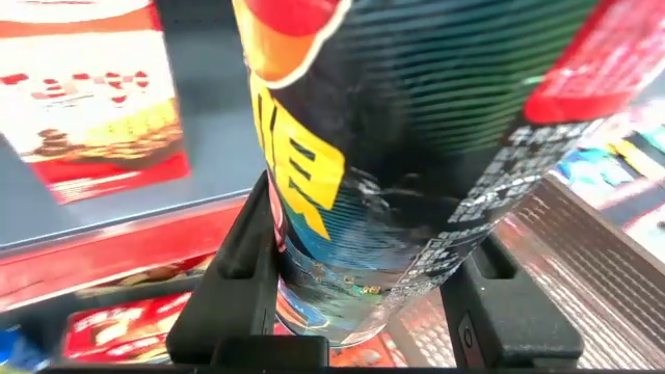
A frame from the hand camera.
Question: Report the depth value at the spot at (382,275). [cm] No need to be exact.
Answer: Approximately 7 cm.

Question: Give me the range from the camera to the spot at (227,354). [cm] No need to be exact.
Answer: Approximately 6 cm.

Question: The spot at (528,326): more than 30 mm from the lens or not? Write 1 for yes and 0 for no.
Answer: 1

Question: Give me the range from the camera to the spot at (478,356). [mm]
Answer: Approximately 78 mm.

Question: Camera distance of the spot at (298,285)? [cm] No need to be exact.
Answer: Approximately 9 cm.

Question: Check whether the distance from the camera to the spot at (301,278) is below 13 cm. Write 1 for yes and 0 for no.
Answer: 1

